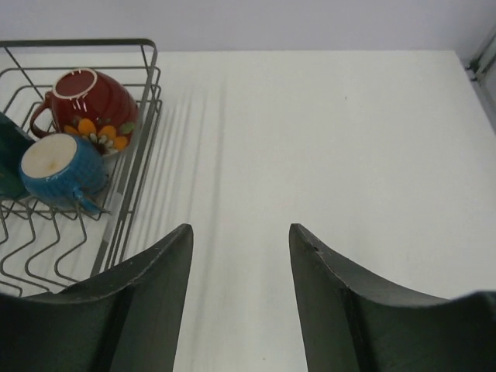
Tell me whether the dark-blue cup at <63, 170> sits left of the fingers. yep
Tell me the sideways distance I'd have to cover to line up with the dish rack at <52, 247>. left: 9.4 in
Is the dish rack still farther away than 2 in along the line the tool tip is pointing? yep
How far ahead of the fingertips, along the approach axis, is the dark-blue cup at <63, 170>? around 5.6 in
